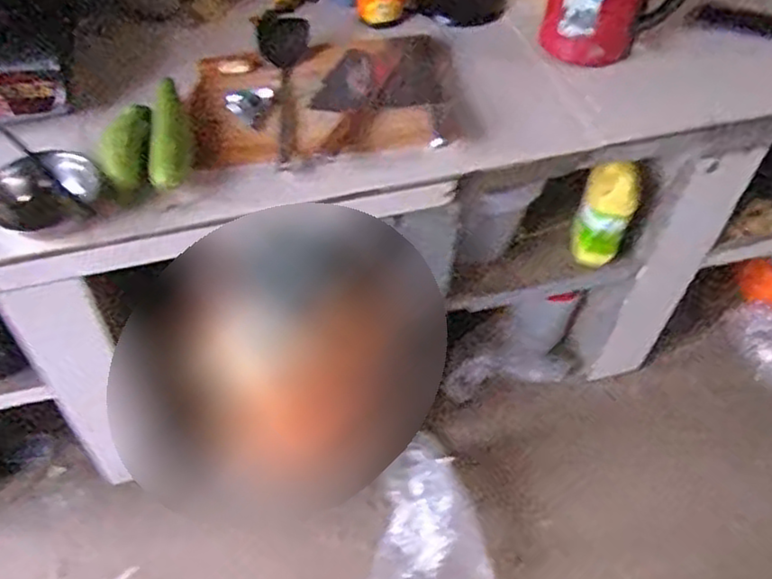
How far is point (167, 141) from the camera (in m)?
1.04
